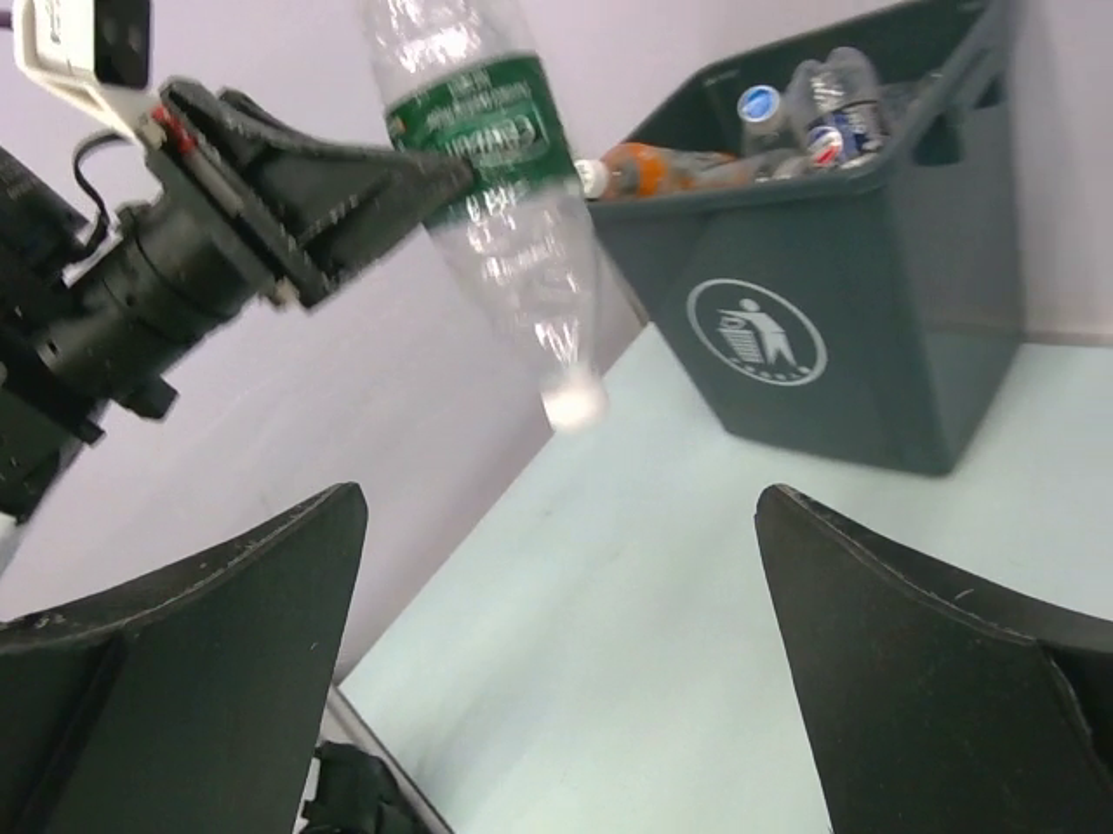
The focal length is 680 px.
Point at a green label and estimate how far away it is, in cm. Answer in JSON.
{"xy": [493, 117], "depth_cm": 29.1}
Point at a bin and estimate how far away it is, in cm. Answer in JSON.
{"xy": [840, 308], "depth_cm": 51.1}
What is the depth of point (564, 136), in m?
0.311
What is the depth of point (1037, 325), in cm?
67.7
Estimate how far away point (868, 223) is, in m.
0.441
